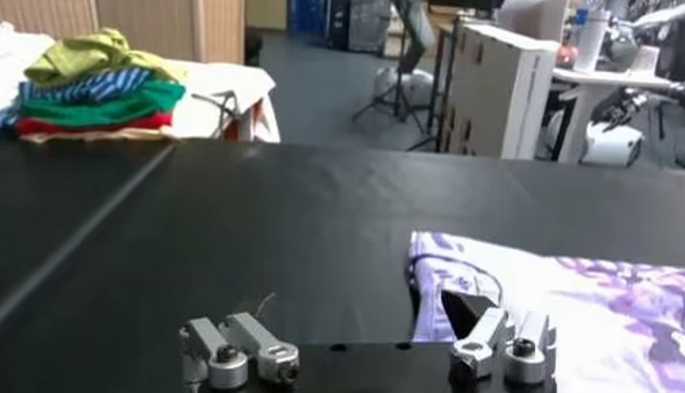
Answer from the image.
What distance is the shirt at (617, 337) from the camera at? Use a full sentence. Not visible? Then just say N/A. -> Relative to the camera, the shirt at (617, 337) sits at a depth of 32.6 cm.
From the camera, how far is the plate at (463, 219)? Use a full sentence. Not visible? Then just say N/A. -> N/A
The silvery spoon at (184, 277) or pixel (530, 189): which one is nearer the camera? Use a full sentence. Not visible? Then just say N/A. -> N/A
